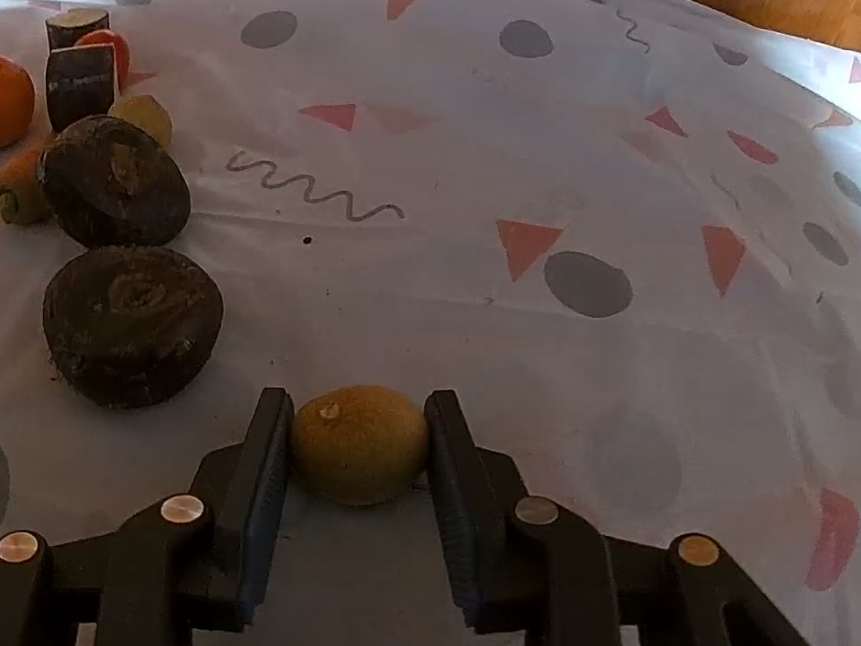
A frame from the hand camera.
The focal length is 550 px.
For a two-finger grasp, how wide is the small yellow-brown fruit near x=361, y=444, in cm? Around 2.7 centimeters
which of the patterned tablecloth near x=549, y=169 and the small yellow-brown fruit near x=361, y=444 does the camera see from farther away The patterned tablecloth
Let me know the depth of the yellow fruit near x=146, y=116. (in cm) Around 17.9 centimeters
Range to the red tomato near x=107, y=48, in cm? Around 18.8 centimeters
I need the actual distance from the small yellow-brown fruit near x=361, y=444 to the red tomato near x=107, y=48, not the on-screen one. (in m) Around 0.175 meters
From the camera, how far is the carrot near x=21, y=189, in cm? Around 15.1 centimeters
